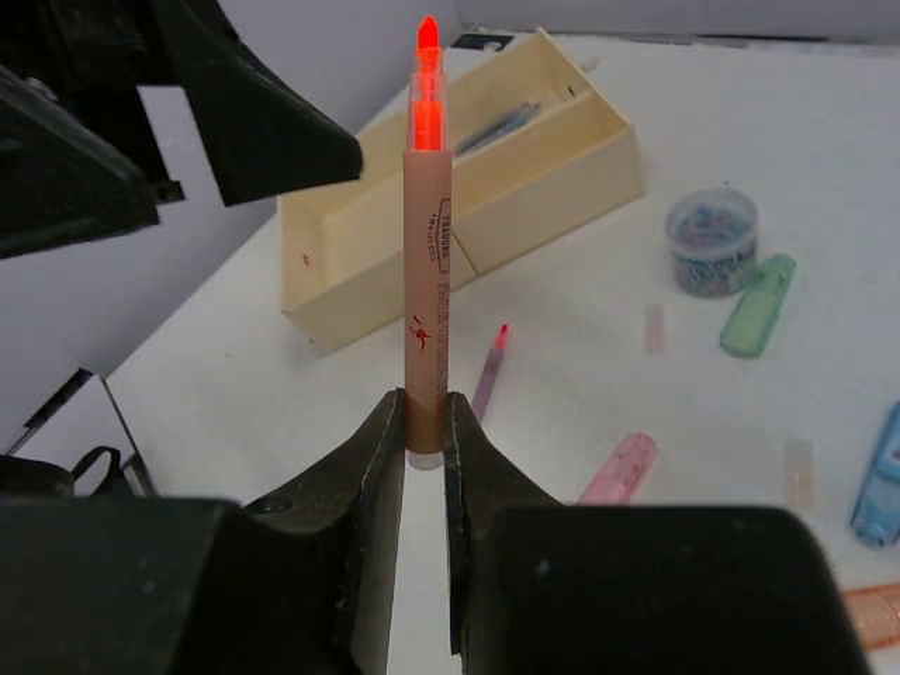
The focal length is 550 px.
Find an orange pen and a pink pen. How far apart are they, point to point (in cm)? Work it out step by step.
Orange pen: pixel (429, 155), depth ≈ 11.8 cm
Pink pen: pixel (613, 485), depth ≈ 34.6 cm
Offset in the image plane ≈ 16.8 cm
Depth offset = 34.6 - 11.8 = 22.8 cm
Straight-line distance = √(offset in the image plane² + depth offset²) = √(16.8² + 22.8²) = 28.3 cm
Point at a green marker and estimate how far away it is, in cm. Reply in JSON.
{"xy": [751, 324], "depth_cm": 36.5}
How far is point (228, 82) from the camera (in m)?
0.205
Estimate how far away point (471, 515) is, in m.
0.071
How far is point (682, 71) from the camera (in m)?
0.556
